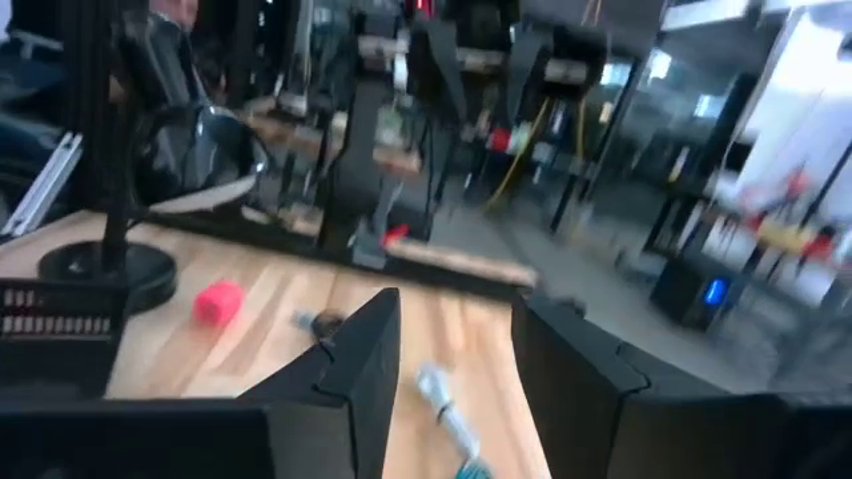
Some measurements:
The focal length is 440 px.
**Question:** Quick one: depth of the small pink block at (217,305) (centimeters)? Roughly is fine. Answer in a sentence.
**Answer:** The small pink block at (217,305) has a depth from the camera of 45 cm.

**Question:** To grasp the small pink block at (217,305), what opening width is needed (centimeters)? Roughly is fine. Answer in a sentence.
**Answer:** A grasp on the small pink block at (217,305) requires a jaw opening of about 4 cm.

